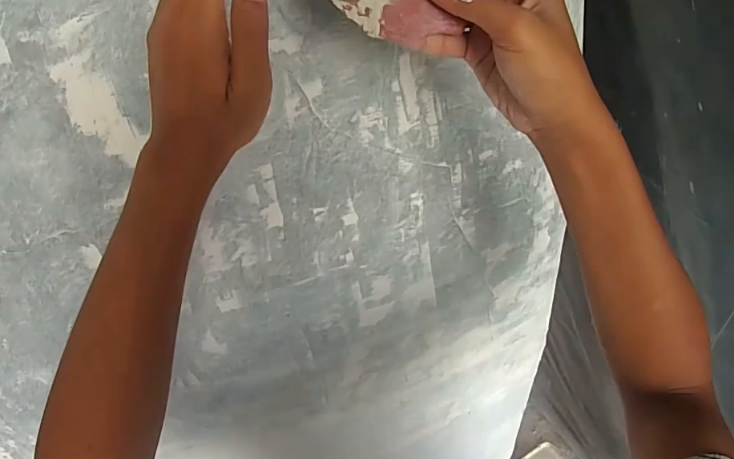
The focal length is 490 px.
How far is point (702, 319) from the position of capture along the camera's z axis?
294 mm

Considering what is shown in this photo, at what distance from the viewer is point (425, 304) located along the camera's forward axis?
594 mm

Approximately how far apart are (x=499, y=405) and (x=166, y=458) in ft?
1.87

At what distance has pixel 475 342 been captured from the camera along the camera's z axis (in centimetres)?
68.7

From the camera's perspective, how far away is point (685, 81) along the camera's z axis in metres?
0.42

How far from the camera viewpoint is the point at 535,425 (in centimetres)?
170.7

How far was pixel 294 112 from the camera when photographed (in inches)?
15.74

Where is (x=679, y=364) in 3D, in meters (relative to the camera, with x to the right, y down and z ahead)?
(0.218, 0.103, 0.288)

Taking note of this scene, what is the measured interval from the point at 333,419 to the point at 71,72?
0.55m

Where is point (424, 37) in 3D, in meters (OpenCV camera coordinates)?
(0.034, -0.110, 0.268)

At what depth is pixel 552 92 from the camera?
0.24 meters

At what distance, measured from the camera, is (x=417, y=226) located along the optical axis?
522mm

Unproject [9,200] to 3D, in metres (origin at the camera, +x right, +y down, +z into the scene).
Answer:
(-0.300, -0.012, 0.335)

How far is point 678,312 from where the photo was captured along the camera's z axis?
285 millimetres

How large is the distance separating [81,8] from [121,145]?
0.12 metres

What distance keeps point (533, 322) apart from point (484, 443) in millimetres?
357

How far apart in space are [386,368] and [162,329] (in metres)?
0.41
